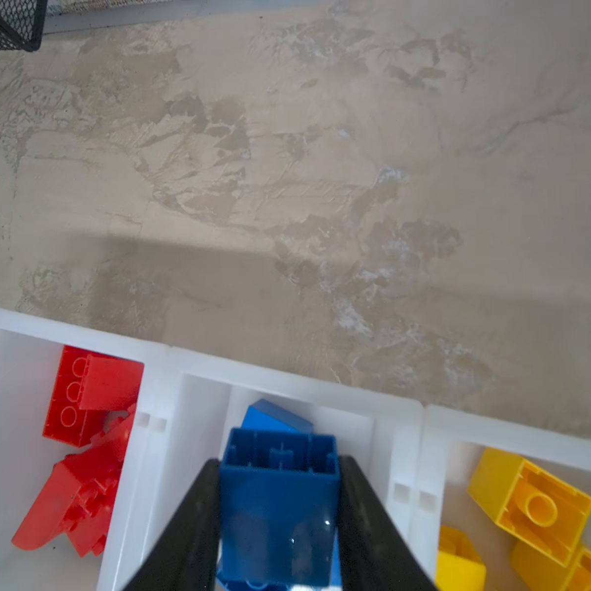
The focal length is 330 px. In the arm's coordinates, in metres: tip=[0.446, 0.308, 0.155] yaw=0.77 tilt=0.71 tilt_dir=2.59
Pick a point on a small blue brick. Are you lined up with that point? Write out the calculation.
Small blue brick: pixel (267, 417)
Where the gripper would land if it went straight down: (277, 480)
Gap right in the picture ~ -0.028 m
Gap up in the picture ~ 0.003 m
Picture right, in the arm's axes = (cos(yaw), sin(yaw)) = (cos(0.77), sin(0.77)) = (0.718, 0.696)
Picture up, in the arm's axes = (-sin(yaw), cos(yaw)) = (-0.696, 0.718)
Move = gap right * picture right + gap up * picture up = -0.028 * (0.718, 0.696) + 0.003 * (-0.696, 0.718) = (-0.022, -0.017) m
Goal = tip + move = (0.446, 0.308) + (-0.022, -0.017) = (0.424, 0.291) m
Distance to move = sqrt((-0.022)**2 + (-0.017)**2) = 0.028 m
Lined up (within 0.02 m)? 0.028 >= 0.02, so no
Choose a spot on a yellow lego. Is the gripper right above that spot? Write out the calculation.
Yellow lego: pixel (533, 506)
Where the gripper would land if it went straight down: (277, 480)
Gap right in the picture ~ 0.106 m
Gap up in the picture ~ -0.033 m
Picture right, in the arm's axes = (cos(yaw), sin(yaw)) = (cos(0.77), sin(0.77)) = (0.718, 0.696)
Picture up, in the arm's axes = (-sin(yaw), cos(yaw)) = (-0.696, 0.718)
Move = gap right * picture right + gap up * picture up = 0.106 * (0.718, 0.696) + (-0.033) * (-0.696, 0.718) = (0.099, 0.050) m
Goal = tip + move = (0.446, 0.308) + (0.099, 0.050) = (0.545, 0.358) m
Distance to move = sqrt(0.099**2 + 0.050**2) = 0.111 m
Lined up (within 0.02 m)? 0.111 >= 0.02, so no
